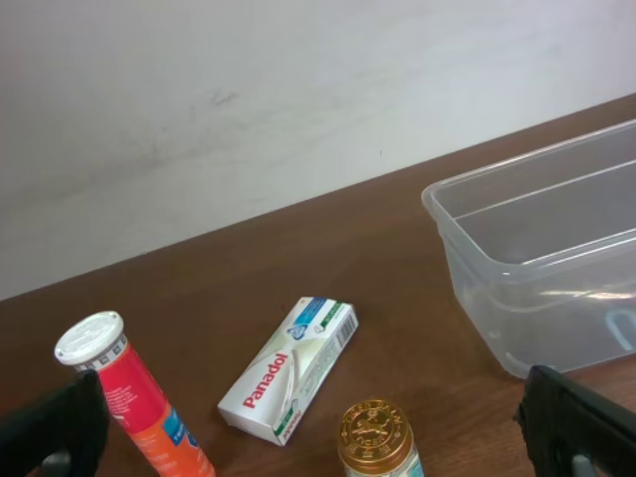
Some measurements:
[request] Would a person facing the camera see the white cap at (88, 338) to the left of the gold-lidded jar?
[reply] no
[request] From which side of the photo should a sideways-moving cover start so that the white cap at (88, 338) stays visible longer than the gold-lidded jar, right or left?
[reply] right
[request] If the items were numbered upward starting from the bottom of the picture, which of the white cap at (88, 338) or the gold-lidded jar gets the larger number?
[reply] the white cap
